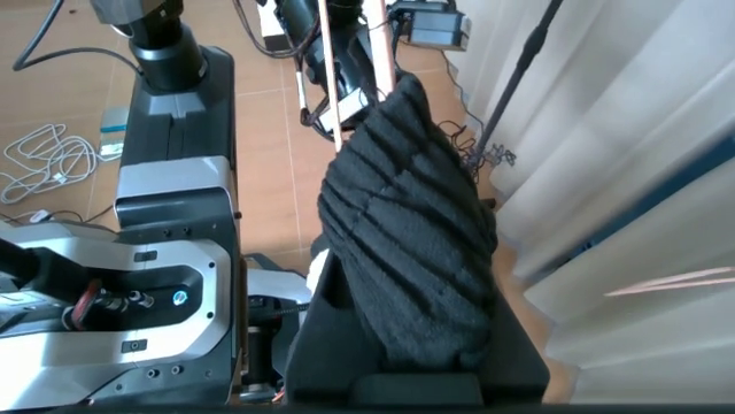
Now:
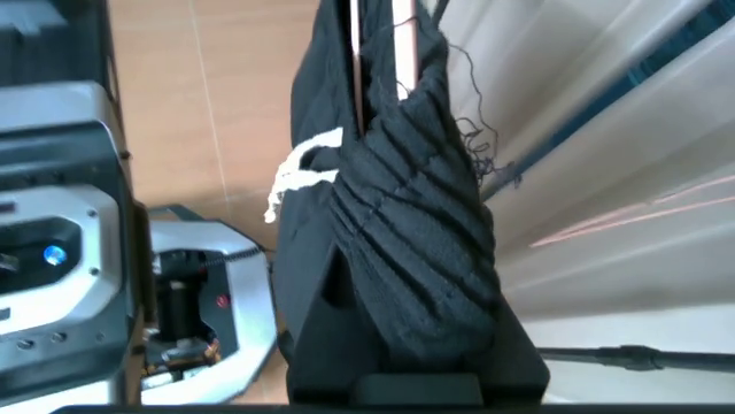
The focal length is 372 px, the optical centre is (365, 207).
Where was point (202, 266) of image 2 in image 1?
[277, 313]
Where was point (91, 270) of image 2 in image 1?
[207, 314]
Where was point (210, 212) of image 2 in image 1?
[286, 262]
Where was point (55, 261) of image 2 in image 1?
[180, 303]
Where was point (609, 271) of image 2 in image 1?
[710, 357]
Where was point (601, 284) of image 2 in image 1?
[701, 371]
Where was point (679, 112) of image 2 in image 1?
out of view
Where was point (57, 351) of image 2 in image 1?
[175, 381]
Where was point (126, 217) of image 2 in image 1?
[236, 269]
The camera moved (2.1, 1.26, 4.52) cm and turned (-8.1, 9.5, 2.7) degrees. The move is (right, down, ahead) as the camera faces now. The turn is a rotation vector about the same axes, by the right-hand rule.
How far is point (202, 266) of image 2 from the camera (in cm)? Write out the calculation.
Same point in image 1: (277, 313)
Lens distortion: small
With the camera's turn undone = (277, 313) rotated by (8.1, -9.5, -2.7) degrees = (217, 268)
Disparity in x = 217 - 202 = 15 px
Pixels from centre = 217 - 365 = -148 px
Depth = (focal length * move right - pixels from centre * move ahead) / disparity = (372 * 2.1 - (-148) * 4.52) / 15 = (781.2 - (-668.96)) / 15 = 1450.16 / 15 = 96.7 cm
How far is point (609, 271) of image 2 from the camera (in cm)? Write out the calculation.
Same point in image 1: (710, 357)
Lens distortion: small
With the camera's turn undone = (710, 357) rotated by (8.1, -9.5, -2.7) degrees = (604, 272)
Disparity in x = 604 - 609 = -5 px, too small to triangulate
Estimated depth ~ 78.1 cm
